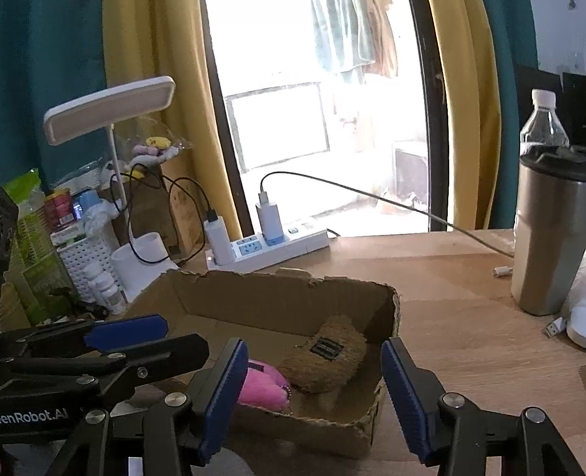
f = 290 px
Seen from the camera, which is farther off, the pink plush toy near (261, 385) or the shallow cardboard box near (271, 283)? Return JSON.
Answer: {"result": "shallow cardboard box"}
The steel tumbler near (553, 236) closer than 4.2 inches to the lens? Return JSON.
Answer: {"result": false}
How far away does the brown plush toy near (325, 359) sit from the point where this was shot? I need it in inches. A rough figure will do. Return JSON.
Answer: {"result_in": 8}
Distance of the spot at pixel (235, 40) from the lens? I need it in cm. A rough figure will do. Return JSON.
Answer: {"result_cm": 158}
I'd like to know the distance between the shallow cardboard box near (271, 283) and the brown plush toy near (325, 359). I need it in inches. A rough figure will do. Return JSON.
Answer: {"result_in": 4}
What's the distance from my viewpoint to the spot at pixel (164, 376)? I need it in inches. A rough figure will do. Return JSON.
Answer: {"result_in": 4}
